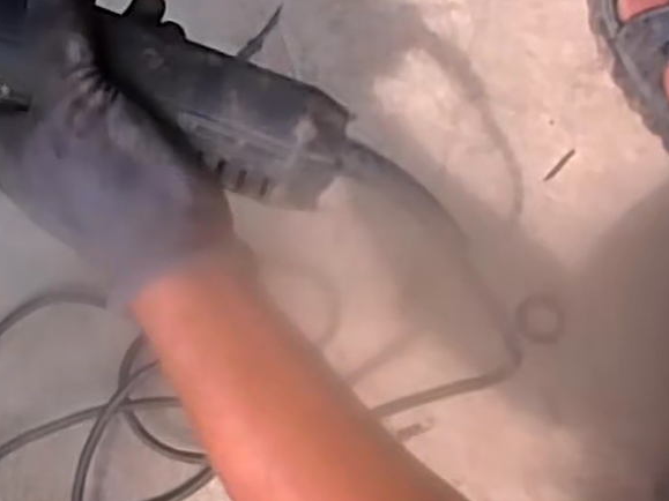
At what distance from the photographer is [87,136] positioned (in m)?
0.31

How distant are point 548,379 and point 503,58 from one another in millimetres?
220

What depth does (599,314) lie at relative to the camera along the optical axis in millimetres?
618

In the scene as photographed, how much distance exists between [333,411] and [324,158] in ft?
0.32

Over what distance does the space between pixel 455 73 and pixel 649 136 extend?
0.13 metres

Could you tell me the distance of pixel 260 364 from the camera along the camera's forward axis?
1.078 ft

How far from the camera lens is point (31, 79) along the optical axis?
342 millimetres

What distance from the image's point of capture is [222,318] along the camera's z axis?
0.33 metres

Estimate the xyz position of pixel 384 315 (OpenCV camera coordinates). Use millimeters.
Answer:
(29, 41, 612)

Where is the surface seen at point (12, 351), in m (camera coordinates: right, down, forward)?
(-0.225, 0.072, 0.597)

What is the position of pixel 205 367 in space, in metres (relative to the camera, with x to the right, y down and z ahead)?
(-0.048, 0.042, 0.325)

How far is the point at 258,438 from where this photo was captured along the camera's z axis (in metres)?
0.32

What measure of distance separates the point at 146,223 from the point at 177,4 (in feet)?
1.22

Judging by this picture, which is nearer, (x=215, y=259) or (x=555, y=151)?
(x=215, y=259)

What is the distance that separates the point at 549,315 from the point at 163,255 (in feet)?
1.16

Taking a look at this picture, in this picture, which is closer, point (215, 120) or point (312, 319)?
point (215, 120)

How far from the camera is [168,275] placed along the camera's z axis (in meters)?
0.33

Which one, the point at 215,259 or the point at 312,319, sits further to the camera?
the point at 312,319

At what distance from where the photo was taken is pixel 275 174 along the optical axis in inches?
14.13

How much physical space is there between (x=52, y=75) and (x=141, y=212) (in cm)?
6.3

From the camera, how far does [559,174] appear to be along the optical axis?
0.63 m
